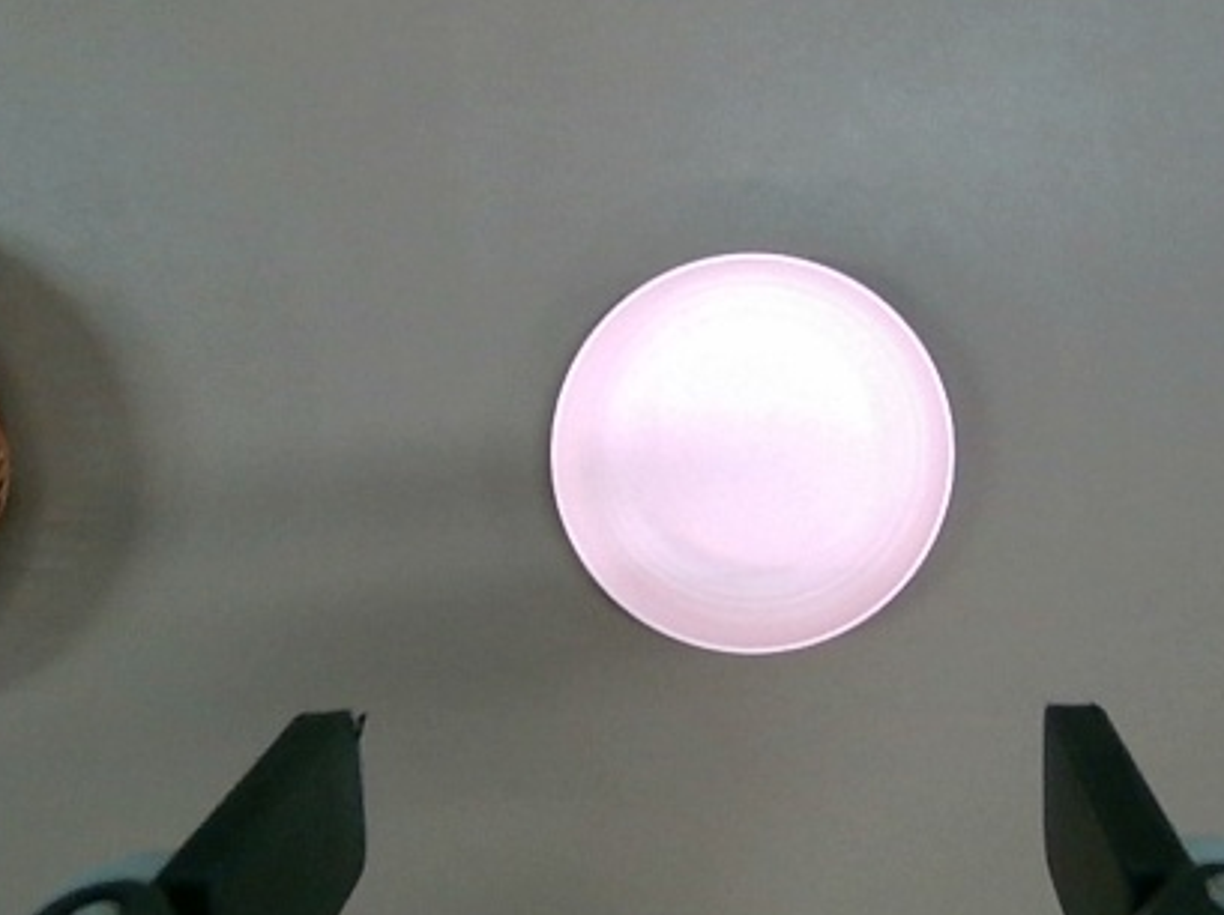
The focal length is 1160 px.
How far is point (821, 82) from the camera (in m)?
0.577
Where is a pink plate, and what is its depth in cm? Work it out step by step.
Position in the image: (752, 456)
Edge pixels: (552, 454), (953, 454)
Apparent size = 953 - 552 = 401 px
Real size ≈ 19.6 cm
Distance = focal length * real size / apparent size = 1160 * 19.6 / 401 = 56.7 cm
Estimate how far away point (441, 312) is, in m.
0.580
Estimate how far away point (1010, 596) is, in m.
0.591
